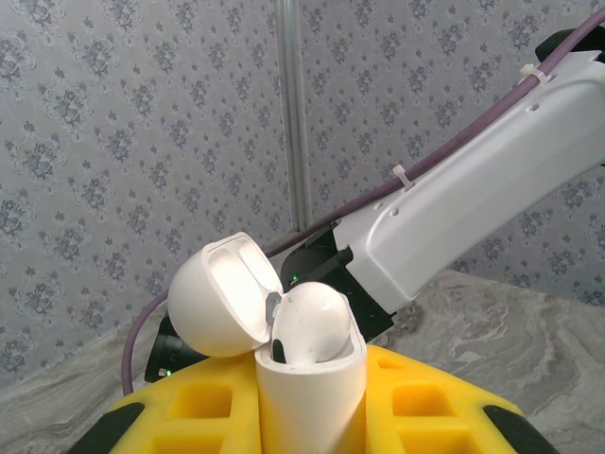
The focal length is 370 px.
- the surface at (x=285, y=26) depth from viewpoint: 0.848 m
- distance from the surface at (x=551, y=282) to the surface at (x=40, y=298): 0.883 m
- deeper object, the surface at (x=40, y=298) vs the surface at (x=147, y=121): the surface at (x=147, y=121)
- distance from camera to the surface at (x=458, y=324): 0.584 m
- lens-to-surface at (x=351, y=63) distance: 0.809 m
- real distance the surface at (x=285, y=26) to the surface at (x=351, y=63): 0.183 m
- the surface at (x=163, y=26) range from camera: 0.630 m
